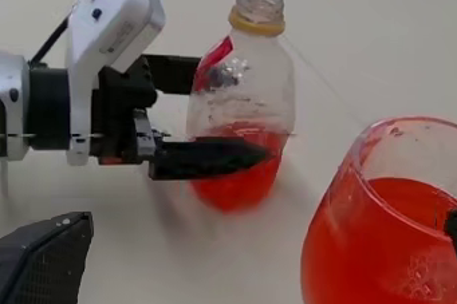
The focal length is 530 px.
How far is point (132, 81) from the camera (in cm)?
30.1
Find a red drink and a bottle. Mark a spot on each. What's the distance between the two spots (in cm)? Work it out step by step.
Red drink: pixel (239, 190), depth ≈ 35.1 cm
Bottle: pixel (241, 97), depth ≈ 30.5 cm
Offset in the image plane ≈ 5.5 cm
Depth offset = 35.1 − 30.5 = 4.6 cm
Distance = √(offset in the image plane² + depth offset²) = √(5.5² + 4.6²) = 7.2 cm
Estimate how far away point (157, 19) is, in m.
0.267
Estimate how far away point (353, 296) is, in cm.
17.3
